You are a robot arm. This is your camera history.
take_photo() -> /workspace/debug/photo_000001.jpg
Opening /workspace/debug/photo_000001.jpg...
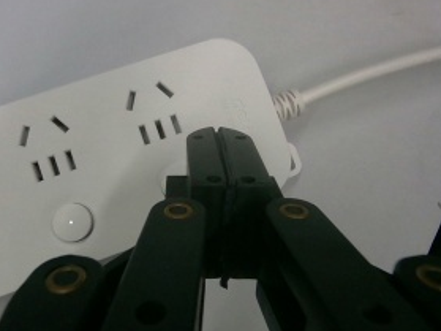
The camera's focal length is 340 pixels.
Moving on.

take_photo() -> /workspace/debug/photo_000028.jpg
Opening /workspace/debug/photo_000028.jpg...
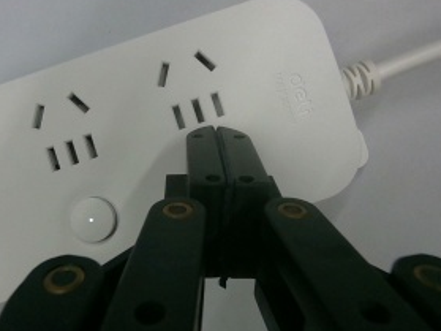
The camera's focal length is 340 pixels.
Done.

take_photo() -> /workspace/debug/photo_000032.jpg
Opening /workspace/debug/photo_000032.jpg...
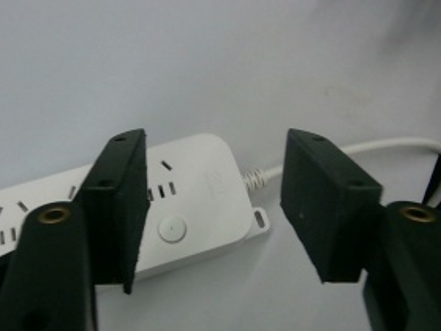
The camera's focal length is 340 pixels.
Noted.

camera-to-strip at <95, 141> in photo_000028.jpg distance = 4in
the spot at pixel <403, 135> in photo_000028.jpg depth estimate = 6in
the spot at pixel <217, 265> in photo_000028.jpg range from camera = 3in
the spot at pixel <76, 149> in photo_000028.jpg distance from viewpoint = 4in
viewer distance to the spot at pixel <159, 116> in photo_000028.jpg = 4in
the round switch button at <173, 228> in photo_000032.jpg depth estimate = 7in
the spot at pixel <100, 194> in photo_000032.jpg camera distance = 3in
